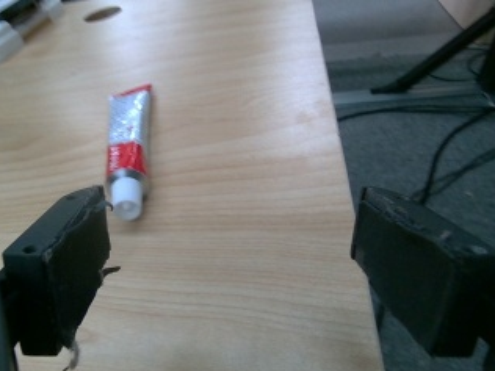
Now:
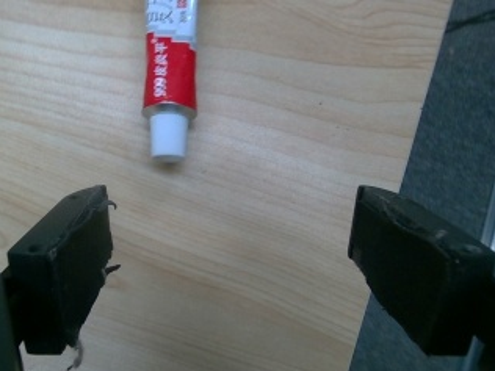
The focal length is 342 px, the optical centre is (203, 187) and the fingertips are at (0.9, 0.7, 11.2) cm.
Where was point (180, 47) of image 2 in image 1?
[129, 144]
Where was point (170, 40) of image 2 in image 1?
[122, 144]
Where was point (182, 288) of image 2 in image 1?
[155, 326]
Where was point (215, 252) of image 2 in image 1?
[185, 284]
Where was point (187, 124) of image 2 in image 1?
[140, 185]
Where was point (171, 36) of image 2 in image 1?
[123, 142]
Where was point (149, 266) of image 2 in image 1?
[121, 312]
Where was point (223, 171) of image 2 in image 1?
[181, 220]
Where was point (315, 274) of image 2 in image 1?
[296, 278]
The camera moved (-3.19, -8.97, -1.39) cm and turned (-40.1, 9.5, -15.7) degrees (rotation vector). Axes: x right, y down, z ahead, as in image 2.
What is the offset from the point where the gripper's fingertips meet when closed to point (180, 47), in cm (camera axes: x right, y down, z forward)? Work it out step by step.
Same point in image 1: (129, 144)
Lens distortion: small
Without the rotation = (129, 144) rotated by (40.1, -9.5, 15.7) degrees = (79, -244)
Disparity in y = -244 − 47 = -291 px
Pixels from centre = -244 − 187 = -431 px
Depth = (focal length × move down − pixels from centre × move ahead) / disparity = (342 × (-8.97) − (-431) × (-1.39)) / (-291) = (-3067.74 − 599.09) / (-291) = -3666.83 / (-291) = 12.6 cm
Right of the camera = (x − centre x) × depth / focal length = (180 − 203) × 12.6 / 342 = -0.8 cm
Down from the camera = (y − centre y) × depth / focal length = (47 − 187) × 12.6 / 342 = -5.2 cm
Offset = (right, down, depth) − fingertips = (-0.8, -5.2, 12.6) − (0.9, 0.7, 11.2) = (-1.7, -5.9, 1.4) cm
Between the fingers? no
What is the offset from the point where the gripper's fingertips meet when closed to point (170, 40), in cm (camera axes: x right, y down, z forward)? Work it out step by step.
Same point in image 1: (122, 144)
Lens distortion: small
Without the rotation = (122, 144) rotated by (40.1, -9.5, 15.7) degrees = (67, -250)
Disparity in y = -250 − 40 = -290 px
Pixels from centre = -250 − 187 = -437 px
Depth = (focal length × move down − pixels from centre × move ahead) / disparity = (342 × (-8.97) − (-437) × (-1.39)) / (-290) = (-3067.74 − 607.43) / (-290) = -3675.17 / (-290) = 12.7 cm
Right of the camera = (x − centre x) × depth / focal length = (170 − 203) × 12.7 / 342 = -1.2 cm
Down from the camera = (y − centre y) × depth / focal length = (40 − 187) × 12.7 / 342 = -5.5 cm
Offset = (right, down, depth) − fingertips = (-1.2, -5.5, 12.7) − (0.9, 0.7, 11.2) = (-2.1, -6.2, 1.5) cm
Between the fingers? no
